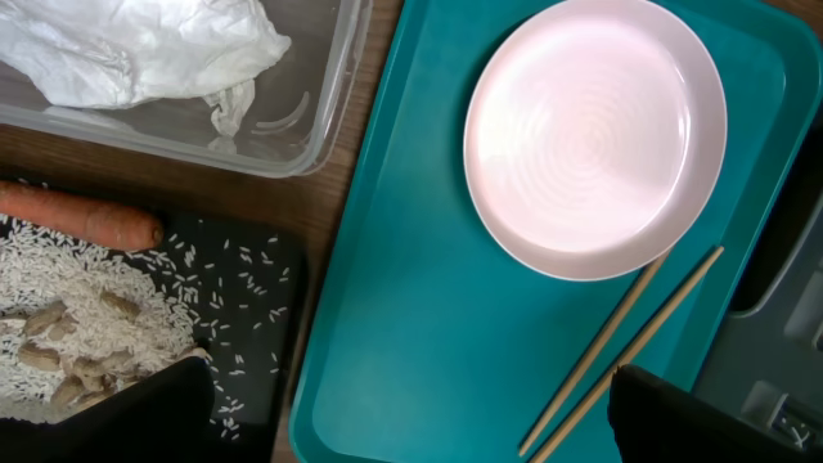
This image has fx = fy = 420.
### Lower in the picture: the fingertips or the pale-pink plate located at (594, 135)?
the fingertips

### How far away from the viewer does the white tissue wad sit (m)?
0.218 m

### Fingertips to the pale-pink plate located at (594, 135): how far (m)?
0.256 m

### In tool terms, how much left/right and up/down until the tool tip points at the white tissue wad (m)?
left: 0.143 m and up: 0.062 m

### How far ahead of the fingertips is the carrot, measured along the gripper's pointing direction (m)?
0.151 m

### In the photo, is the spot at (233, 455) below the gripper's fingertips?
yes

